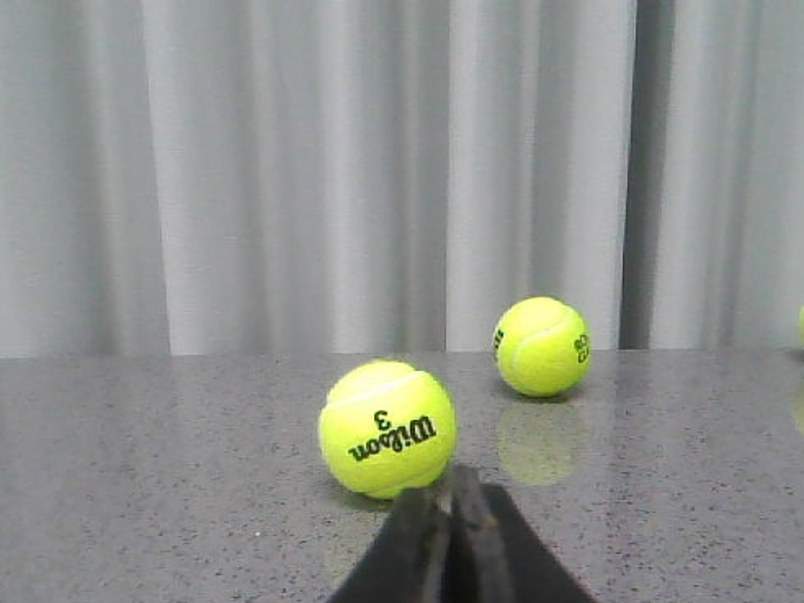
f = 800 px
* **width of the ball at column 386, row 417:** 66 millimetres
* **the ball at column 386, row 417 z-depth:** 372 millimetres
